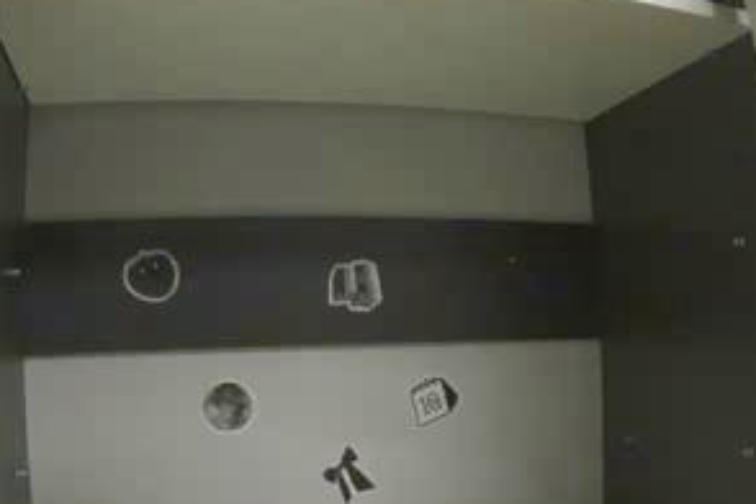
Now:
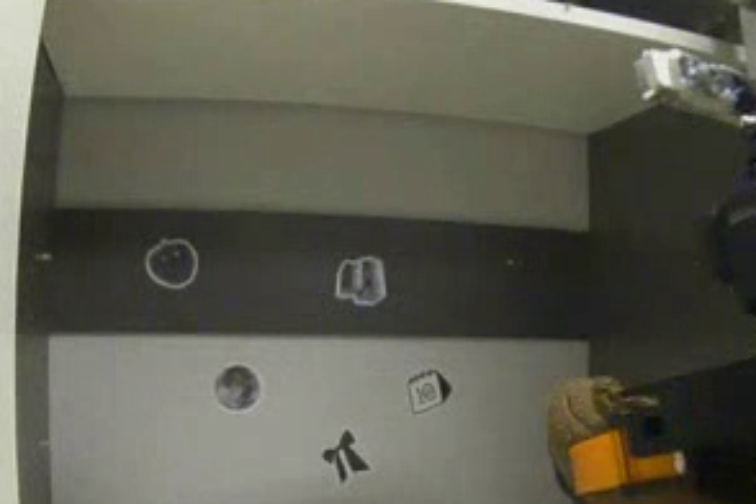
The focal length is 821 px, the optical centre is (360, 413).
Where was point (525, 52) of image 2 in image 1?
[514, 30]
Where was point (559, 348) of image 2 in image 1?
[569, 348]
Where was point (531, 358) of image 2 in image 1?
[540, 361]
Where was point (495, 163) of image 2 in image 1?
[489, 156]
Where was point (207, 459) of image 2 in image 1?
[199, 484]
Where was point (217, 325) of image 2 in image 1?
[202, 339]
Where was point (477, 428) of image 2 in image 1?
[488, 438]
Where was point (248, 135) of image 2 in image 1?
[225, 136]
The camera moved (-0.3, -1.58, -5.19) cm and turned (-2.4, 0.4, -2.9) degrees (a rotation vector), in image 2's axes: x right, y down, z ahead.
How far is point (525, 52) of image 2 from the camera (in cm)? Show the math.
Match in image 1: (514, 30)
Lens distortion: too large to triangulate
Depth by eye ~ 53.1 cm
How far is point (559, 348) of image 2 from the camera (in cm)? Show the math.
Match in image 1: (569, 348)
Lens distortion: too large to triangulate
Depth by eye ~ 77.6 cm
